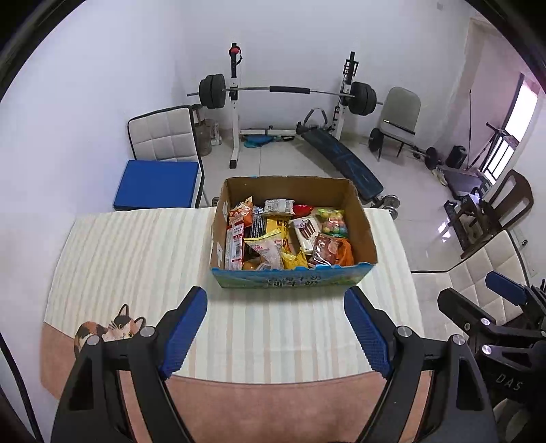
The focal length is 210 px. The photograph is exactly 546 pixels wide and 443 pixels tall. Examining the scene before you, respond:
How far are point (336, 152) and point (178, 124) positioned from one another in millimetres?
1289

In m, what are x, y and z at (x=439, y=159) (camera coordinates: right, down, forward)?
(1.953, -0.848, 1.780)

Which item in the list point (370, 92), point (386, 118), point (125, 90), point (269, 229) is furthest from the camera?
point (386, 118)

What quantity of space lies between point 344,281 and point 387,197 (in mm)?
1337

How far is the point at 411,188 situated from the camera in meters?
1.699

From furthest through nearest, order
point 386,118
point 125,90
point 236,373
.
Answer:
1. point 386,118
2. point 125,90
3. point 236,373

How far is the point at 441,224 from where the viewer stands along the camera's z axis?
1.455m

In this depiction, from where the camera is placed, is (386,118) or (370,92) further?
(386,118)

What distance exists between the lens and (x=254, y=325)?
1.344ft

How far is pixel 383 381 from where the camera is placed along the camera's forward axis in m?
0.332

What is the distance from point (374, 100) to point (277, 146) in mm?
1061

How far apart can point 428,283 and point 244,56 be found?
204.9 cm

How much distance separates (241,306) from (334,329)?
21.1 centimetres

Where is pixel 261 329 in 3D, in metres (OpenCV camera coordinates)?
(-0.024, 0.204, 0.406)

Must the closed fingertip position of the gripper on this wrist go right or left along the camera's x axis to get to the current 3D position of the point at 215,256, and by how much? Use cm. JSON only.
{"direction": "left", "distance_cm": 11.5}

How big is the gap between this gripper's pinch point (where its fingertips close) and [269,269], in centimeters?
29.3

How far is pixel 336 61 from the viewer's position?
131.5 centimetres

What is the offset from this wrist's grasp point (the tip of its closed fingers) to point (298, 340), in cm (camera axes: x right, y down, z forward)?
(5.3, 19.3, 26.4)

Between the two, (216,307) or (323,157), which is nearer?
(216,307)

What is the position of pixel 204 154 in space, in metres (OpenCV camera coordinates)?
(-0.682, -0.768, 1.906)

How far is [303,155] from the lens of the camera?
75.57 inches

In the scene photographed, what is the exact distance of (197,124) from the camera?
5.446 ft

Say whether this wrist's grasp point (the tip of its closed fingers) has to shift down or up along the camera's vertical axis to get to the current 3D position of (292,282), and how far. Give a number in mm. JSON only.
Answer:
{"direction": "down", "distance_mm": 74}

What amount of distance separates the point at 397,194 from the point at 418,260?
661 mm

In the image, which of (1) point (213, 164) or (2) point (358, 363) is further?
(1) point (213, 164)

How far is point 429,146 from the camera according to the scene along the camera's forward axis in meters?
1.948

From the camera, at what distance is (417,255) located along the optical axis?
1.288 m
